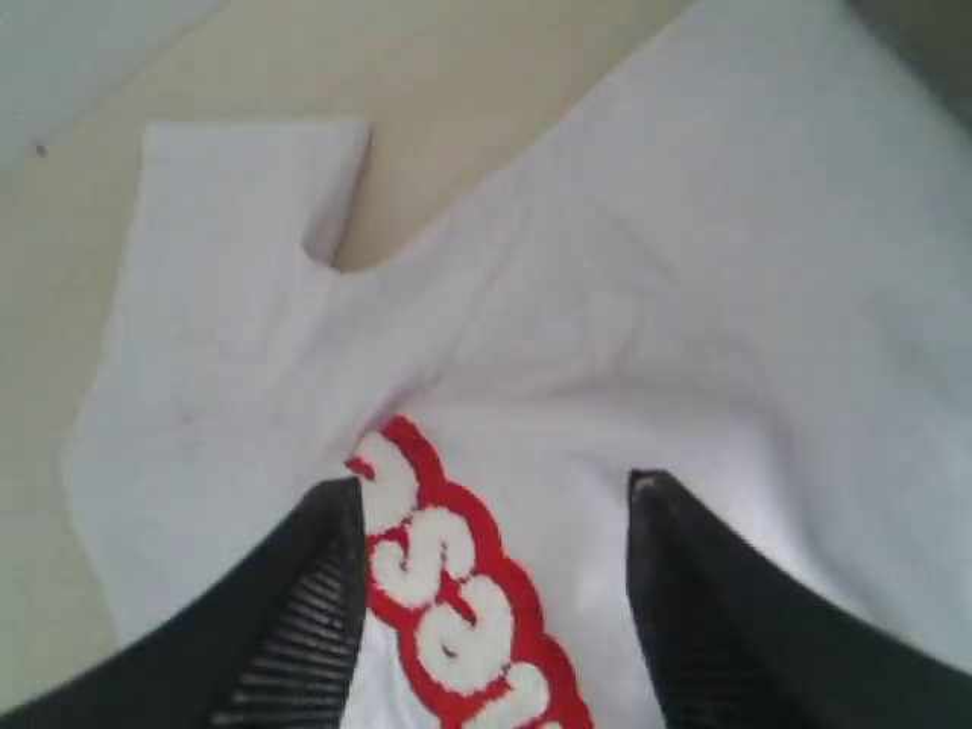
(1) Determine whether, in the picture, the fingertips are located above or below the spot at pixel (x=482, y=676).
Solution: above
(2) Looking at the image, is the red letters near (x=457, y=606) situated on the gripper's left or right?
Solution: left
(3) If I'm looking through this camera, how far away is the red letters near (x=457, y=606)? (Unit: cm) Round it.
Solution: 29
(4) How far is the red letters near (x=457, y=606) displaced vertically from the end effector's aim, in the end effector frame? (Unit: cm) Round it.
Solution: 13 down
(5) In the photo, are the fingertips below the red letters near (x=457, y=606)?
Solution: no
